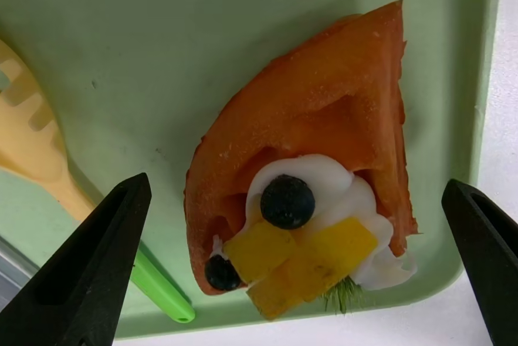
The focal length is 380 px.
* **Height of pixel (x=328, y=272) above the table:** 57 mm.
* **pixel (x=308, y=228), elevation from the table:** 49 mm.
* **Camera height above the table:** 112 mm.
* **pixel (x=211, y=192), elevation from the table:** 37 mm.
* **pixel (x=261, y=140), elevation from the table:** 34 mm.
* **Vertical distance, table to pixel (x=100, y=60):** 0 mm.
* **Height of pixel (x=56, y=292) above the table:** 72 mm.
